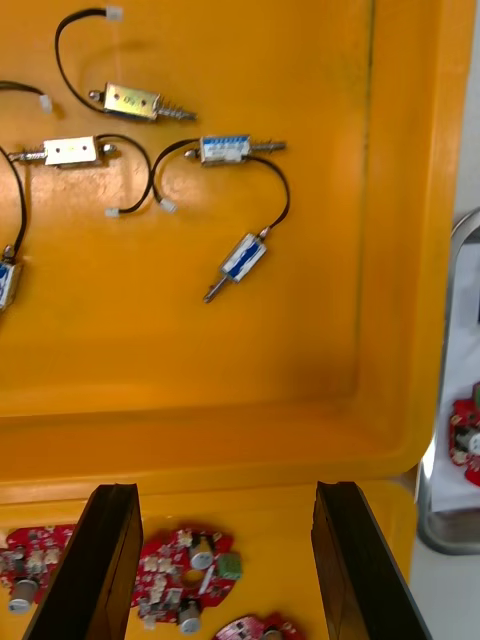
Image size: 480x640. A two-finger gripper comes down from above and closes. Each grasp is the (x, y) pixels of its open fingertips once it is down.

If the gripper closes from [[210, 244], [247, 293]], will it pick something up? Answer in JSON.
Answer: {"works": true}

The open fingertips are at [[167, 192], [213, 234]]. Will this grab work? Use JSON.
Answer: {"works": false, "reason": "misses"}

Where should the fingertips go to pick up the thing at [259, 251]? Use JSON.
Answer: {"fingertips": [[208, 251], [252, 288]]}

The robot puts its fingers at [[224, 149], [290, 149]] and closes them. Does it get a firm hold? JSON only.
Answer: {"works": false, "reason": "finger_hits_object"}

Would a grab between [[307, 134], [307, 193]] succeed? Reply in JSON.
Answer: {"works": false, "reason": "misses"}

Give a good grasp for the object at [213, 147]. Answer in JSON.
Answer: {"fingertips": [[222, 123], [224, 183]]}

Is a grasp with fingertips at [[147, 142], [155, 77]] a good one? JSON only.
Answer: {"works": true}

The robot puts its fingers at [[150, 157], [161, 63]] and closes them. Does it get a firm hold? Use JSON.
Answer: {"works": true}

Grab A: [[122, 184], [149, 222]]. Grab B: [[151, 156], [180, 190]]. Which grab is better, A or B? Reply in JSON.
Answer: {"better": "A", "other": "misses"}

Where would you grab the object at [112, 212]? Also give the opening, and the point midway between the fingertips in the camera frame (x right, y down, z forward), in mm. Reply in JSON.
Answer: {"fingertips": [[120, 184], [152, 223]], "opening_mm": 30, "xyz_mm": [-58, -66, 242]}

